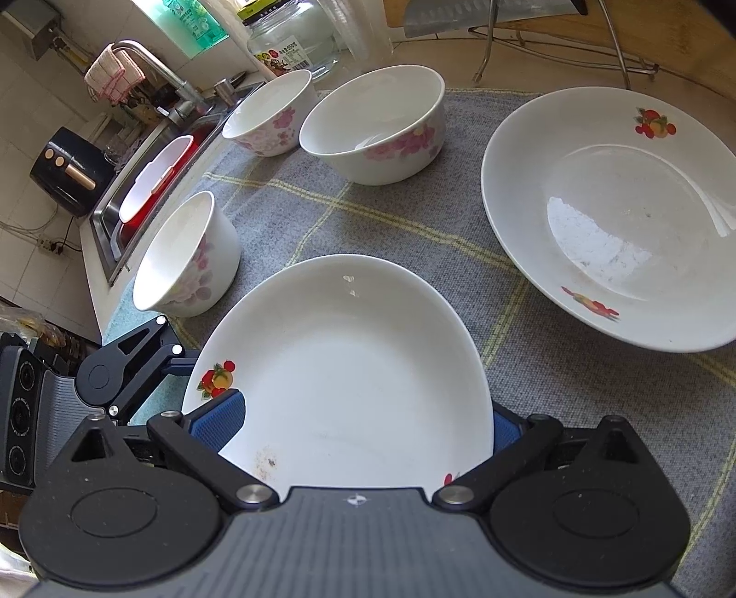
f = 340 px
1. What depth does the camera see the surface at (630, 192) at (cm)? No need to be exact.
14
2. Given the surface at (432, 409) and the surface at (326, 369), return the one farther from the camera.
surface at (326, 369)
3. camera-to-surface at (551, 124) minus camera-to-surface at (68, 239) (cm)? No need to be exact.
-107
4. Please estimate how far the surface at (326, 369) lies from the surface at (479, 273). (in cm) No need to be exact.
10
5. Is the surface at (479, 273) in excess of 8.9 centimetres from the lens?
yes
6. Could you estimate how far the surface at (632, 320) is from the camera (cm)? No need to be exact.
11
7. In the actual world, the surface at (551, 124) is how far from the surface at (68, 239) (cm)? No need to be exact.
191
